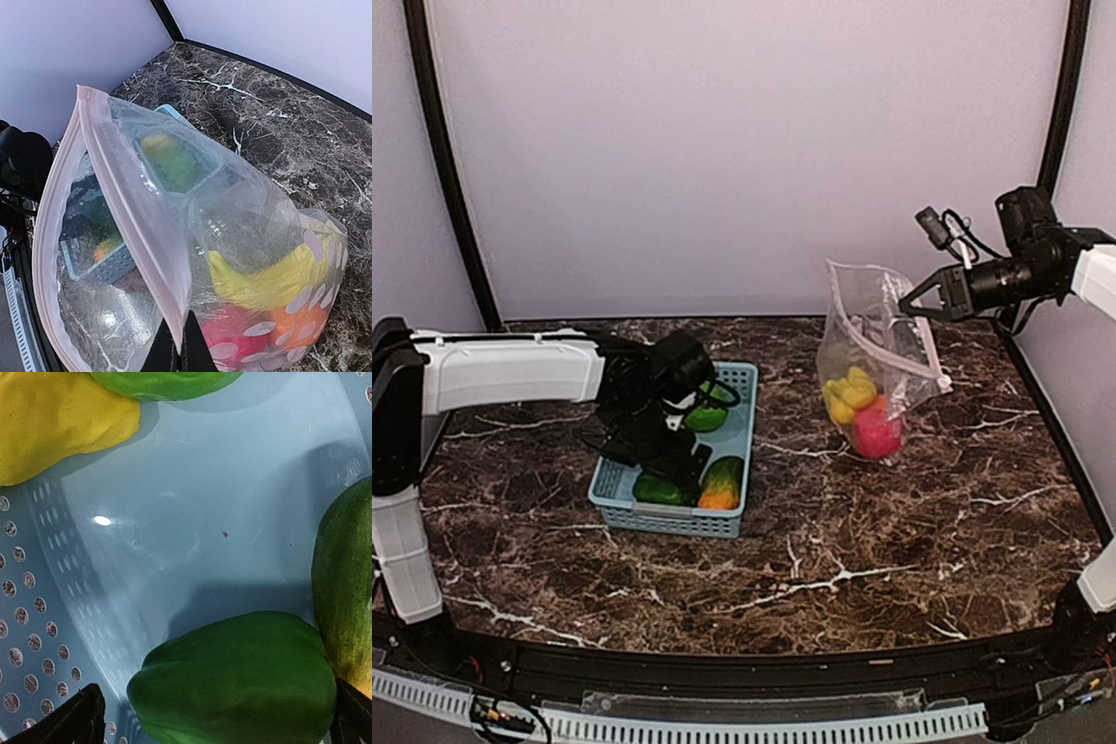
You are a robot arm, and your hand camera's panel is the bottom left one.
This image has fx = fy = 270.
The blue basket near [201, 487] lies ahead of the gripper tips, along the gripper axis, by 2.7 inches.
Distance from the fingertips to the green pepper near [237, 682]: 0.7 inches.
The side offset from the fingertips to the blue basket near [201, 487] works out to 0.3 inches left.
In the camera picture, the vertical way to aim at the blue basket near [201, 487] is up.
